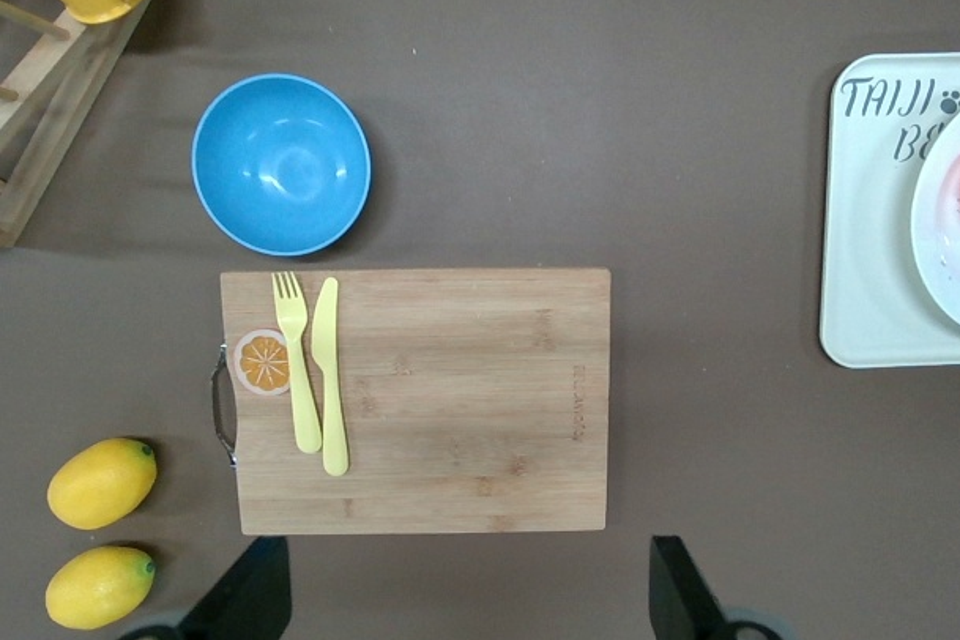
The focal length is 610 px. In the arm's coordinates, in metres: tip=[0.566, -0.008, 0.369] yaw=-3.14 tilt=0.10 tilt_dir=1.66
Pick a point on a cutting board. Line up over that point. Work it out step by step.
Cutting board: at (475, 371)
Spot straight below the gripper: (493, 313)
Offset right in the image ~ -0.016 m
Offset up in the image ~ -0.050 m
Image right, in the arm's axes = (cos(yaw), sin(yaw)) = (cos(-3.14), sin(-3.14)) = (-1.000, -0.002)
Image up, in the arm's axes = (-sin(yaw), cos(yaw)) = (0.002, -1.000)
Move = offset right * image right + offset up * image up = -0.016 * (-1.000, -0.002) + (-0.050) * (0.002, -1.000) = (0.016, 0.050) m
Target = tip + move = (0.566, -0.008) + (0.016, 0.050) = (0.582, 0.042) m
Distance to move = sqrt(0.016**2 + 0.050**2) = 0.052 m
Lined up before the move (within 0.02 m)? 0.052 >= 0.02, so no
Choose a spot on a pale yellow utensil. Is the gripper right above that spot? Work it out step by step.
Pale yellow utensil: at (292, 312)
Spot straight below the gripper: (493, 313)
Offset right in the image ~ -0.168 m
Offset up in the image ~ 0.005 m
Image right, in the arm's axes = (cos(yaw), sin(yaw)) = (cos(-3.14), sin(-3.14)) = (-1.000, -0.002)
Image up, in the arm's axes = (-sin(yaw), cos(yaw)) = (0.002, -1.000)
Move = offset right * image right + offset up * image up = -0.168 * (-1.000, -0.002) + 0.005 * (0.002, -1.000) = (0.168, -0.005) m
Target = tip + move = (0.566, -0.008) + (0.168, -0.005) = (0.734, -0.013) m
Distance to move = sqrt(0.168**2 + (-0.005)**2) = 0.168 m
Lined up (within 0.02 m)? 0.168 >= 0.02, so no
